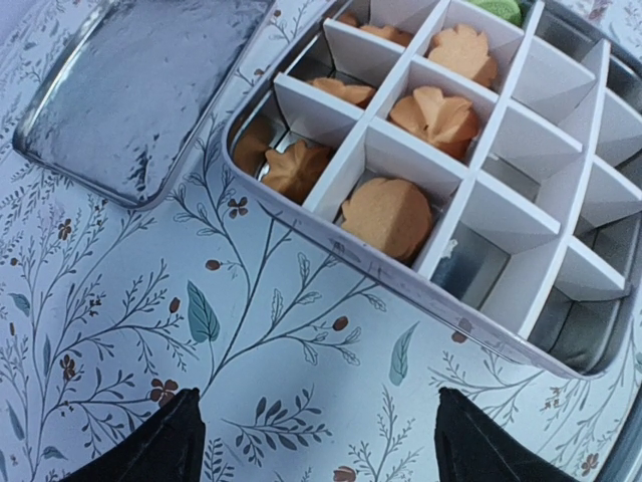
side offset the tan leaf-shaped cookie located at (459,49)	right by 7 cm
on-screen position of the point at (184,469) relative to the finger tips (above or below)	below
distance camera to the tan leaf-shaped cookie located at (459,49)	14 cm
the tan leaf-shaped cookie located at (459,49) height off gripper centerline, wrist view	up by 11 cm
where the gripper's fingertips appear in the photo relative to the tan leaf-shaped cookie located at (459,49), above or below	below
